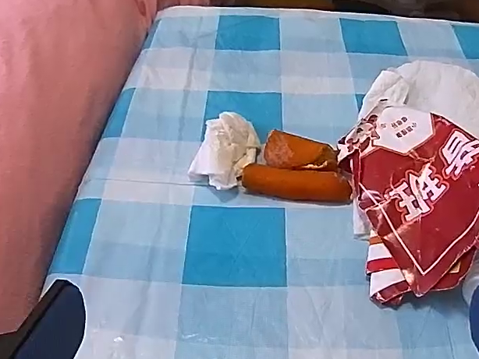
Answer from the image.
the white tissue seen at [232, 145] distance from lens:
0.301 metres
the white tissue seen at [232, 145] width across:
0.035 metres
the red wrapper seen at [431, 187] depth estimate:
0.255 metres
